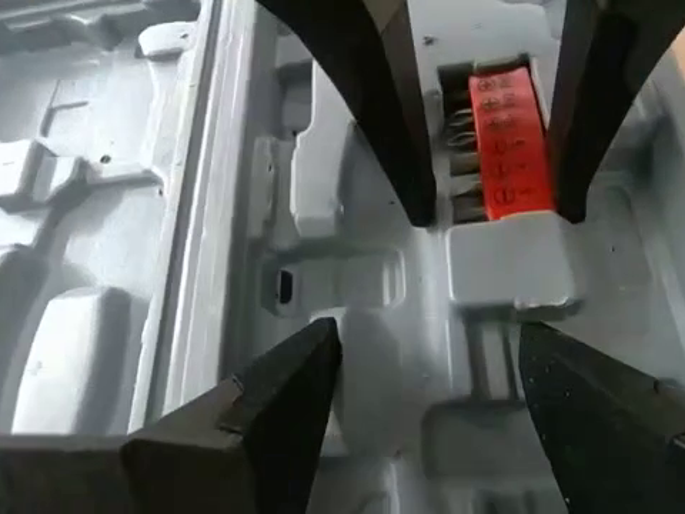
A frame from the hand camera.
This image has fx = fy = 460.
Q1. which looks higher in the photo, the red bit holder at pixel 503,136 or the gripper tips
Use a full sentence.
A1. The red bit holder at pixel 503,136 is higher in the photo.

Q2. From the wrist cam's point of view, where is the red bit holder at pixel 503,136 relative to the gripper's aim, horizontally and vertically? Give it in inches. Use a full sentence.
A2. The alignment correction needed for the red bit holder at pixel 503,136 in the end effector's frame is 0.8 inches to the right and 1.8 inches up.

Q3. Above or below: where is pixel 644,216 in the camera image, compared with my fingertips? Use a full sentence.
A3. In the camera image, pixel 644,216 is above the fingertips.

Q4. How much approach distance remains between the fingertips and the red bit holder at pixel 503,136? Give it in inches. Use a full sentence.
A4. The approach-axis offset between the TCP and the red bit holder at pixel 503,136 is 1.1 inches.

